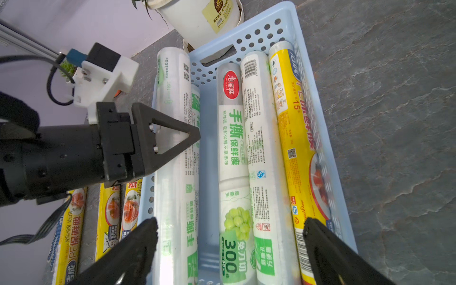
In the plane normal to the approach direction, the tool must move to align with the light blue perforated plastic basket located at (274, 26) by 63 millimeters to the right and 120 millimeters up.
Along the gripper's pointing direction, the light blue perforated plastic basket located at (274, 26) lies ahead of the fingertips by 209 millimeters.
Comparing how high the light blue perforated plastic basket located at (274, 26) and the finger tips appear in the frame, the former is higher.
